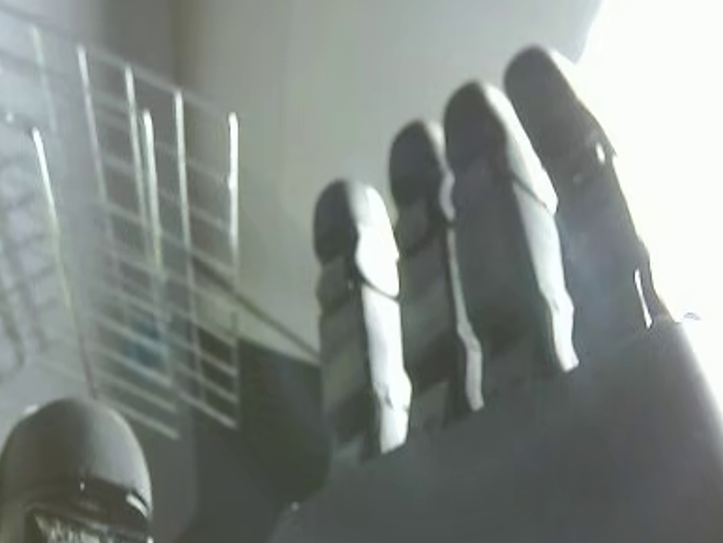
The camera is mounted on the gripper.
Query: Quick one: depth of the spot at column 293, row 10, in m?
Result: roughly 0.410 meters
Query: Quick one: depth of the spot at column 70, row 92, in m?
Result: roughly 0.368 meters
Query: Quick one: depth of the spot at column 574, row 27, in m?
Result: roughly 0.364 meters
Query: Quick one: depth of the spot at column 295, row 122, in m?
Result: roughly 0.463 meters
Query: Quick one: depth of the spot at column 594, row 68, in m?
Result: roughly 0.374 meters
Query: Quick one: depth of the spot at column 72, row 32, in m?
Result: roughly 0.357 meters
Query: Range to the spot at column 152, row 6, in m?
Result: roughly 0.402 meters
